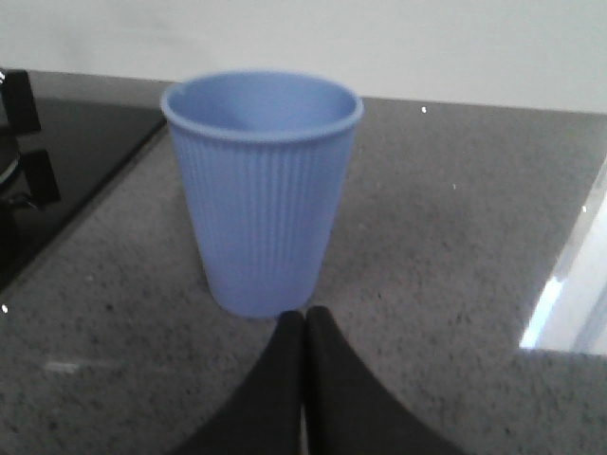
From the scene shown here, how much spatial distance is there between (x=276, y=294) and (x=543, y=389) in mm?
124

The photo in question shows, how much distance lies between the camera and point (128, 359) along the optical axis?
204 mm

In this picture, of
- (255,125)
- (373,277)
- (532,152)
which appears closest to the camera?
(255,125)

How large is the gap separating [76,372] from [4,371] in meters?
0.029

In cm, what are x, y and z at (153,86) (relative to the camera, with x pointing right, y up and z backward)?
(-16.5, 14.1, -50.2)

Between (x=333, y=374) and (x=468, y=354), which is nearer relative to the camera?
(x=333, y=374)

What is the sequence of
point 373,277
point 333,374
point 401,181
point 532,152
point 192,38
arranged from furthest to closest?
point 192,38
point 532,152
point 401,181
point 373,277
point 333,374

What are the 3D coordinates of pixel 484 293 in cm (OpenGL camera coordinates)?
(9.5, -4.1, -25.2)

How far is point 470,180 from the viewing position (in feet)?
1.189

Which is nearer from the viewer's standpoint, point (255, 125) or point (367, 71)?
point (255, 125)

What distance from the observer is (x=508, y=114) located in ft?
1.585

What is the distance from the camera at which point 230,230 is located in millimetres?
191

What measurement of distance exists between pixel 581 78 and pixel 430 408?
0.442 metres

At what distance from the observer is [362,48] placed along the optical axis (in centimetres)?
49.5

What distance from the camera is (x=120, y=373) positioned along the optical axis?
197mm

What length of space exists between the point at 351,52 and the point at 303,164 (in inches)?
14.38

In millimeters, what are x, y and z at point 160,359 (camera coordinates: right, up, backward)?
(-64, -62, -205)

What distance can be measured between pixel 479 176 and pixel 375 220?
11.5 centimetres

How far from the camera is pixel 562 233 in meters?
0.305

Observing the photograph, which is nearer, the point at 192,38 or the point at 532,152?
the point at 532,152

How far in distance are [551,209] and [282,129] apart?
0.213 metres

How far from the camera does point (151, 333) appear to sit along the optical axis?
8.54 inches

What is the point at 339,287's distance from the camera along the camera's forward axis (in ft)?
0.821
